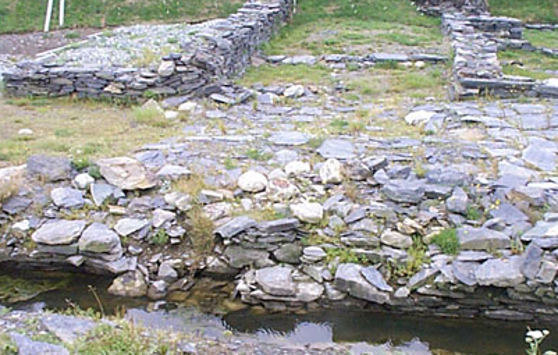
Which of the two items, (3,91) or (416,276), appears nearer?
(416,276)

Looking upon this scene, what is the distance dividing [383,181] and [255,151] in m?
1.90

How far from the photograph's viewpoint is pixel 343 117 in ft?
33.9

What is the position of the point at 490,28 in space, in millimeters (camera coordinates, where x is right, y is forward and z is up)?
(5518, 16834, 3880)

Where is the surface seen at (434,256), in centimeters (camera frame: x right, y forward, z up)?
(159, 646, -81)

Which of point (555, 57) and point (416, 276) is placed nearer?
point (416, 276)

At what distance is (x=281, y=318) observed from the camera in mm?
6197

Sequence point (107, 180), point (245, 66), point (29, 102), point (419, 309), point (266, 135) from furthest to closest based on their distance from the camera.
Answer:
point (245, 66), point (29, 102), point (266, 135), point (107, 180), point (419, 309)

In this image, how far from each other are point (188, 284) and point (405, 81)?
761cm

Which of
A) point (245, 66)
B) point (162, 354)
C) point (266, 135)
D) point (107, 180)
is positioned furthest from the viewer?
point (245, 66)

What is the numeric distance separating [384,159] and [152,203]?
2879mm

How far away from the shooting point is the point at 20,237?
279 inches

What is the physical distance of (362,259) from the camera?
658 cm

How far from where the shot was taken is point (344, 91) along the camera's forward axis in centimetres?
1212

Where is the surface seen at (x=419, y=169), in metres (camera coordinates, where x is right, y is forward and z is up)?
(1.69, 7.65, 0.10)

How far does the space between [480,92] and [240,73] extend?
519 cm

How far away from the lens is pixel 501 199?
7106 millimetres

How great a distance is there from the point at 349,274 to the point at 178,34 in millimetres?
9779

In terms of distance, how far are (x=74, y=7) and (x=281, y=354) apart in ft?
55.2

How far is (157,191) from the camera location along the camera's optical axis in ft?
25.0

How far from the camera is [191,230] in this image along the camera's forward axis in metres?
7.03

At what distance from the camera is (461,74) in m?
11.6

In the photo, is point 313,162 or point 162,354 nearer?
point 162,354
